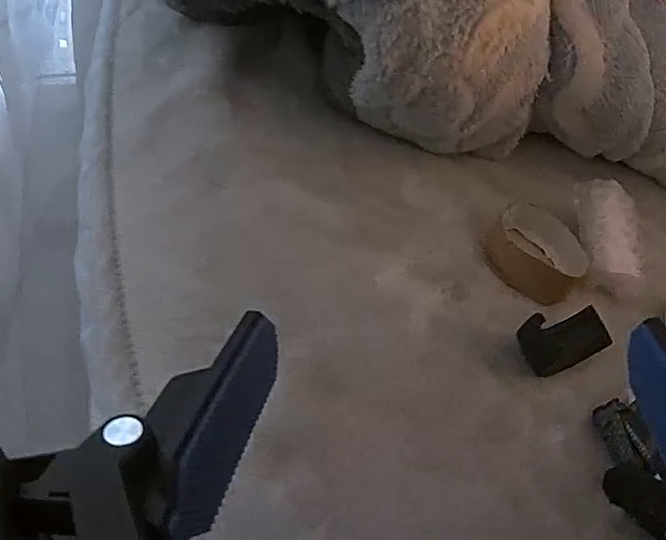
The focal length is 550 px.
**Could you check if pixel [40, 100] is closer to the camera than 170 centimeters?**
yes

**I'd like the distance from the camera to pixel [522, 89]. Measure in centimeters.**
That's 24.3 centimeters.

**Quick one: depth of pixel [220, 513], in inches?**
Estimated at 6.4 inches.

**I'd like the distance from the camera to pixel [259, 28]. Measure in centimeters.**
30.2 centimeters.

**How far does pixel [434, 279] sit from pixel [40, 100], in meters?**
About 0.847 meters.

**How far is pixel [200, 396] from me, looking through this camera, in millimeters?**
Somewhere near 91 millimeters.

